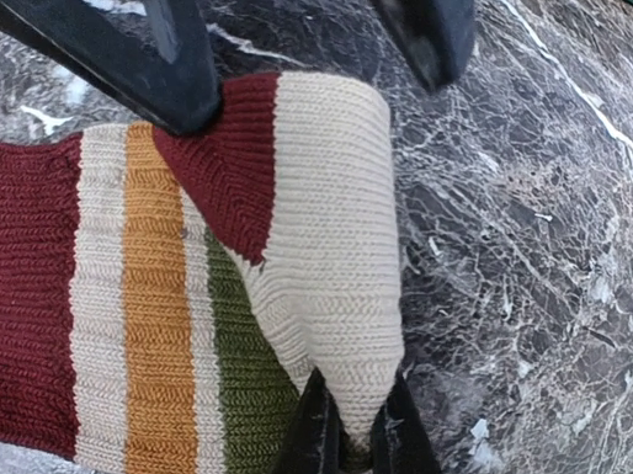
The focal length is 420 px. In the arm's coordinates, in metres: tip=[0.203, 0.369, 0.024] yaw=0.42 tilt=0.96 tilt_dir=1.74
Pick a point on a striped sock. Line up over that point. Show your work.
Striped sock: pixel (202, 298)
Going straight down, the gripper lands at: (352, 435)
Gap right in the image ≈ -0.037 m
Gap up in the image ≈ 0.030 m
Image right, in the arm's axes = (cos(yaw), sin(yaw)) = (cos(0.42), sin(0.42)) = (0.913, 0.408)
Image up, in the arm's axes = (-sin(yaw), cos(yaw)) = (-0.408, 0.913)
Move = gap right * image right + gap up * image up = -0.037 * (0.913, 0.408) + 0.030 * (-0.408, 0.913) = (-0.046, 0.012) m
New position = tip + move = (0.203, 0.369) + (-0.046, 0.012) = (0.157, 0.381) m
Length of the move = sqrt((-0.046)^2 + 0.012^2) = 0.048 m
Lined up before the move (within 0.02 m)? 0.048 >= 0.02, so no
